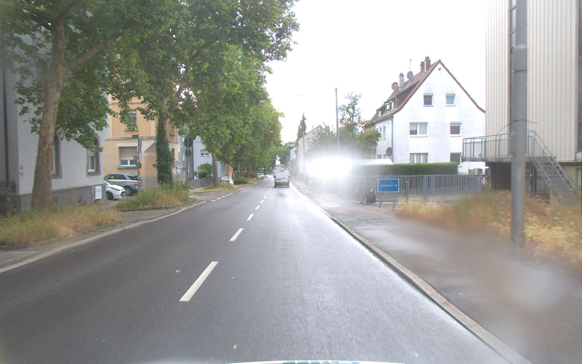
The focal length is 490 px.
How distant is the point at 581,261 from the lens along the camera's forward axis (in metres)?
7.05

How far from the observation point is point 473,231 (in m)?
11.0

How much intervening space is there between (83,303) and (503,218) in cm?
816

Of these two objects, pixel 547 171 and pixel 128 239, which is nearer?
pixel 128 239

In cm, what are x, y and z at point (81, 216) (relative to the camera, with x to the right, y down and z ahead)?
(-543, 91, 1241)

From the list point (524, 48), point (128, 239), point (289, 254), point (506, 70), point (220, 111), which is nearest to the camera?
point (524, 48)

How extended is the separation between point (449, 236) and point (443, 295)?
5677 millimetres

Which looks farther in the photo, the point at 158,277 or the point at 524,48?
the point at 524,48

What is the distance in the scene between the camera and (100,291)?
21.8ft

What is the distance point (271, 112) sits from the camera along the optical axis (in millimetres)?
76742

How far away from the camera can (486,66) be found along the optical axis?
2784cm

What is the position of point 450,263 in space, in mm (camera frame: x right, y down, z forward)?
(2643, 1371, 8361)

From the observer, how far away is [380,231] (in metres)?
13.3

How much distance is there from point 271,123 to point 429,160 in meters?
31.9

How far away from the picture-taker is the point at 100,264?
28.8ft

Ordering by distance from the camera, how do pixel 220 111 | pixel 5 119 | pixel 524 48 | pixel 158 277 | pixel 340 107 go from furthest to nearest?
pixel 340 107 > pixel 220 111 > pixel 5 119 > pixel 524 48 > pixel 158 277

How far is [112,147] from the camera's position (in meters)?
45.1

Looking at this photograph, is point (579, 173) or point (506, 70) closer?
point (579, 173)

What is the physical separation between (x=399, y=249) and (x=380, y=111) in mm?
48785

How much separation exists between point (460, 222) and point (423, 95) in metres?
37.4

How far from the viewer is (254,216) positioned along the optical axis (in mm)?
19616

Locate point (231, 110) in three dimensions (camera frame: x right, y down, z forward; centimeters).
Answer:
(-615, -620, 4677)

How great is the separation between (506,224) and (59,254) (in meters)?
8.89
